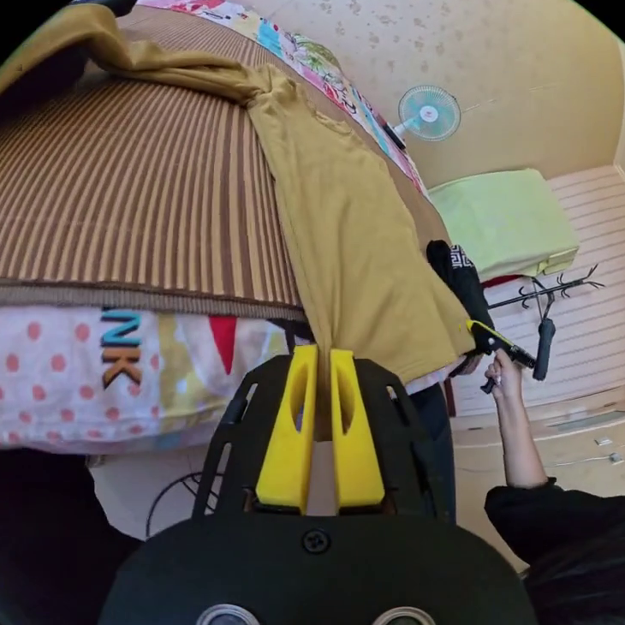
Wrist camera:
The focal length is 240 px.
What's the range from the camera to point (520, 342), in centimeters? 203.3 centimeters
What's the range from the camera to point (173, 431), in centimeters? 15.4 centimeters
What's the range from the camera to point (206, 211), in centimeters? 20.4 centimeters
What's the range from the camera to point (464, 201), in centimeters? 217.9 centimeters
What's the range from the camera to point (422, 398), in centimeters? 51.5 centimeters
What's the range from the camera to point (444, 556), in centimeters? 3.1 centimeters
